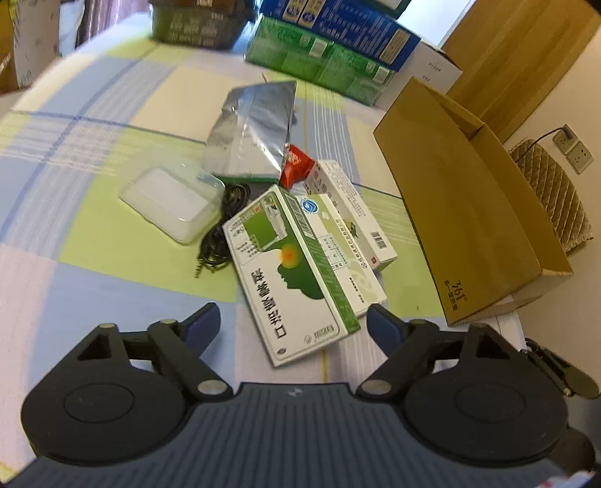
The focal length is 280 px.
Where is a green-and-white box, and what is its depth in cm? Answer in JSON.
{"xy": [301, 309], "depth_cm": 16.8}
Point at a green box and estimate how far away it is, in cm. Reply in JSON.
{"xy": [280, 46], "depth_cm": 39.9}
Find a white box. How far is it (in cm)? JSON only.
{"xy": [428, 65], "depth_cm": 43.5}
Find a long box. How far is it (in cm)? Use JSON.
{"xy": [491, 246], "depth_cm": 23.4}
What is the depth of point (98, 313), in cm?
15.3
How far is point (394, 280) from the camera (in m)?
0.282
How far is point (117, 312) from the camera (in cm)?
16.0
